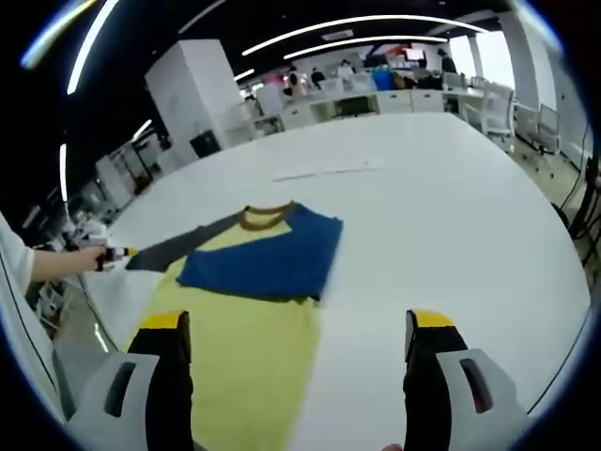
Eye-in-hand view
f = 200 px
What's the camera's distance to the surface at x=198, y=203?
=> 62.8 cm
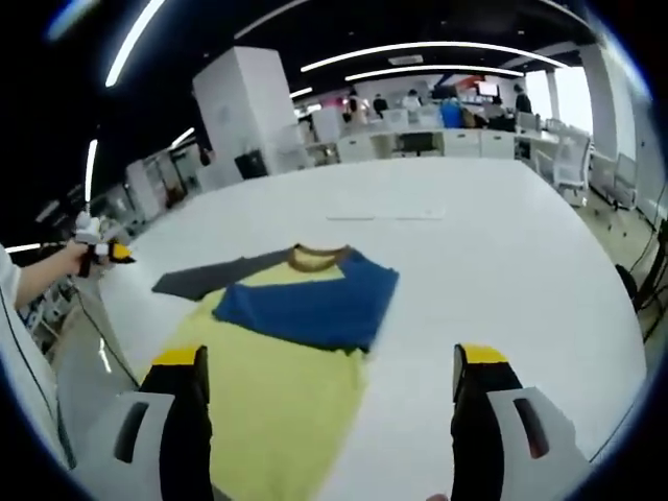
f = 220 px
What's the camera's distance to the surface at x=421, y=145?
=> 281.2 cm
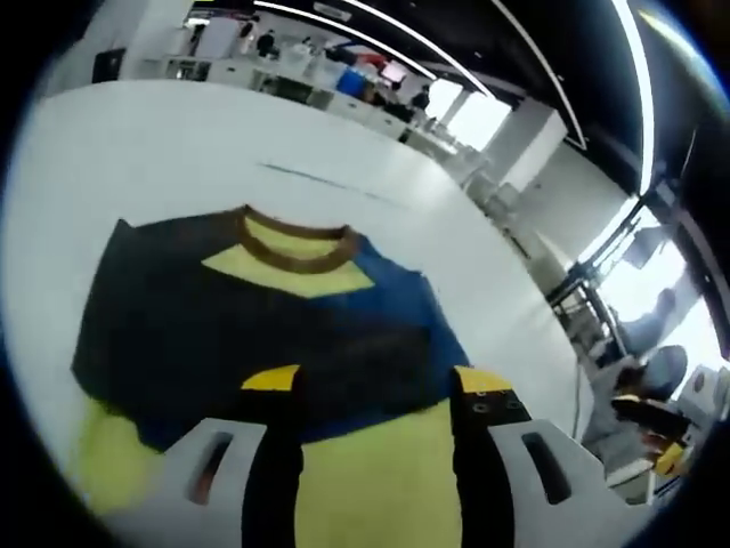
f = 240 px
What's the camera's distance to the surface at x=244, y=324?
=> 15.5 cm
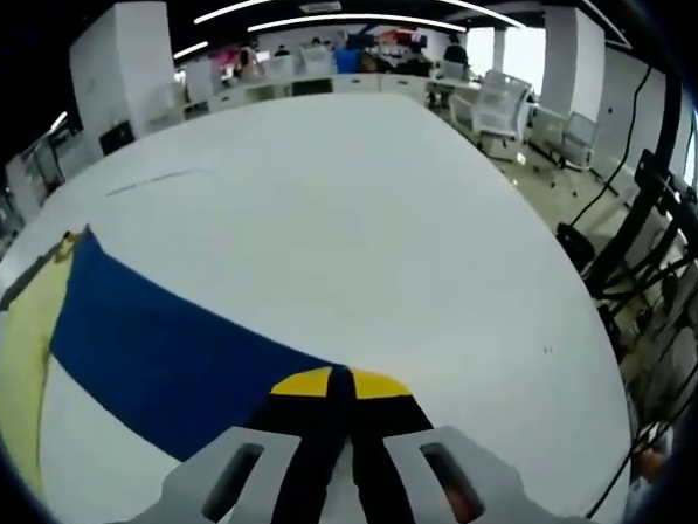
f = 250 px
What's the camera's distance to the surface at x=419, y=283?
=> 16.6 cm
